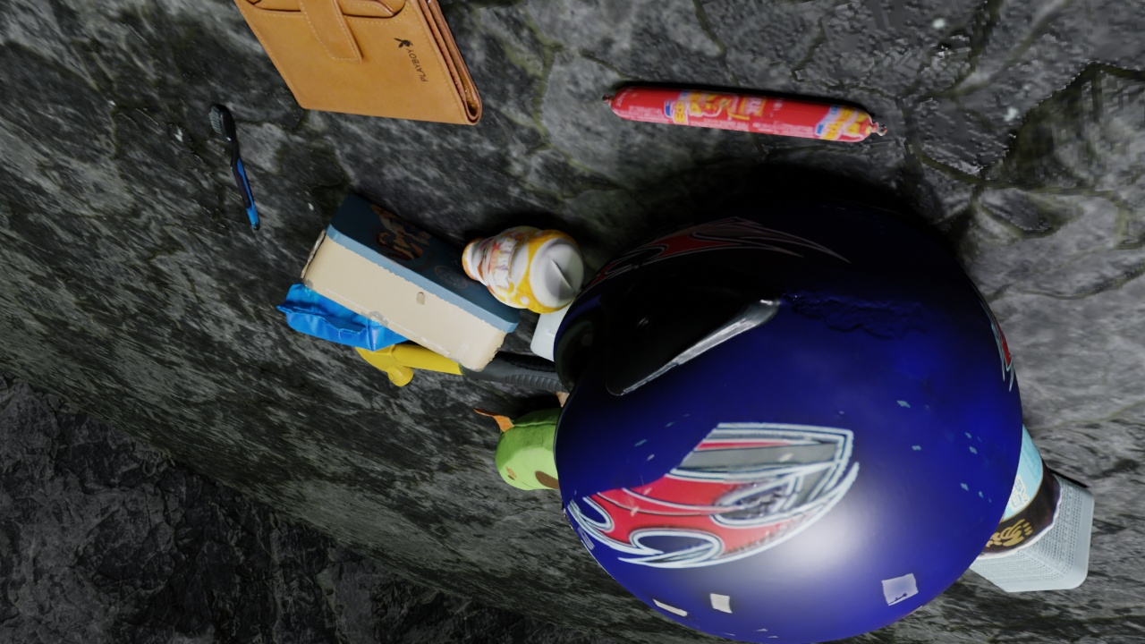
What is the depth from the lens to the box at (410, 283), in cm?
68.1
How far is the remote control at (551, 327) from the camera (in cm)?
74.7
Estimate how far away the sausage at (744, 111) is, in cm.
44.6
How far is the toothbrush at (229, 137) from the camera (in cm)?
71.5
